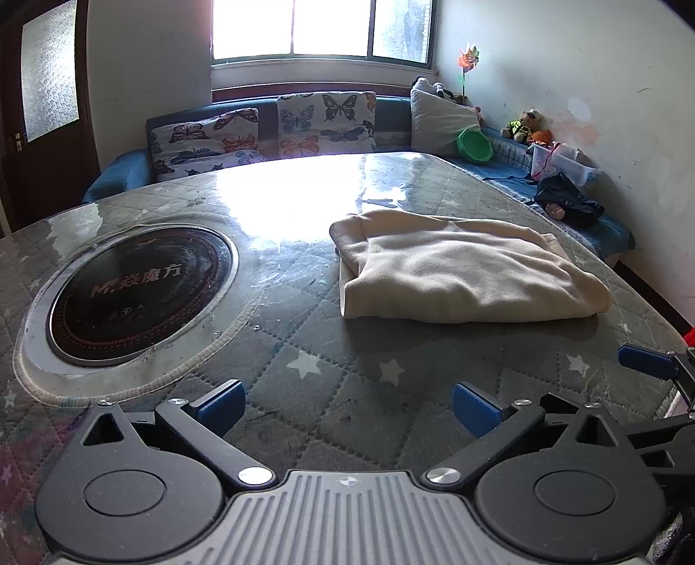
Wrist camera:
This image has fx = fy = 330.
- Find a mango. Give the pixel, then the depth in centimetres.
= mango not found
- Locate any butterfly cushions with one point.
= 239,136
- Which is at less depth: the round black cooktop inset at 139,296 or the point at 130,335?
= point at 130,335
